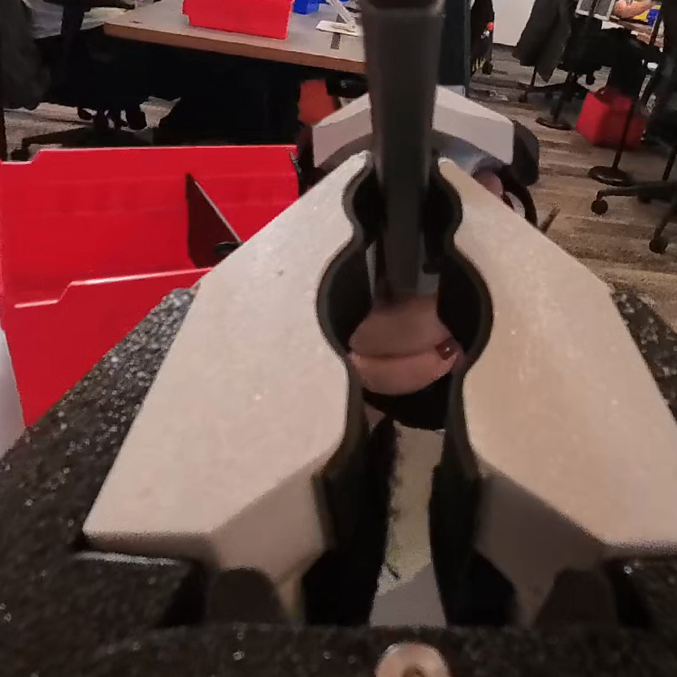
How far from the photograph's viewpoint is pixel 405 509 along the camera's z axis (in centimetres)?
38.4

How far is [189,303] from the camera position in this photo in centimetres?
9.5

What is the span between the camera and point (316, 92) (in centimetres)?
296.0

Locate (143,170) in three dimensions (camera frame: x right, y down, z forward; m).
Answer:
(-0.156, -0.141, 0.532)

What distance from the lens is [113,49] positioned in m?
1.920

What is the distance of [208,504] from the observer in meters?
0.072

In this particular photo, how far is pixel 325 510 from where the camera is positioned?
7.5 centimetres

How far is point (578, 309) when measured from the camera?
0.294 feet

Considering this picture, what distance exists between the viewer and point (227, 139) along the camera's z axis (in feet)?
6.609

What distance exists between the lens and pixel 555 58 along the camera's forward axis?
4.075 meters
